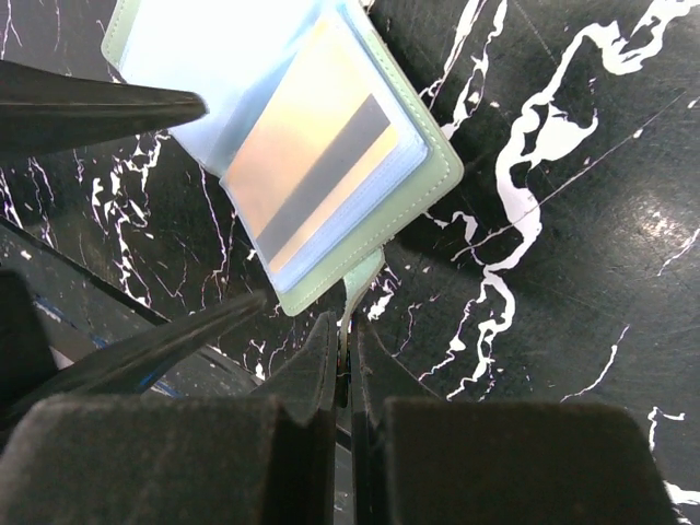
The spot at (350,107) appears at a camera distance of 140 mm.
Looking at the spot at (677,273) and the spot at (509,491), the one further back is the spot at (677,273).
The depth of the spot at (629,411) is 173 mm.
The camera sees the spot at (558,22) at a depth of 126 mm.
